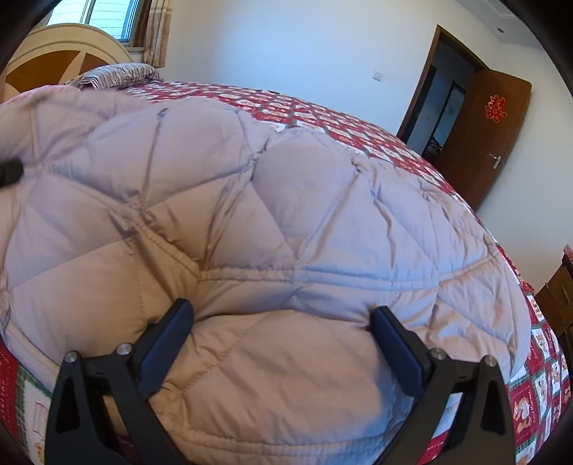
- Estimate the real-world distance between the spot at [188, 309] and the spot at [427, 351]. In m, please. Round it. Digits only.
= 0.10
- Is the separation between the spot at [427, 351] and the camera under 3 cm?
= no
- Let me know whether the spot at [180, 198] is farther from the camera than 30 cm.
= no
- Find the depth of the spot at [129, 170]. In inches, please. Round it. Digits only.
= 4
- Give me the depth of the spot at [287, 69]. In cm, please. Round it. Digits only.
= 155
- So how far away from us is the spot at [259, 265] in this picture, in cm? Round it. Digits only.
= 10
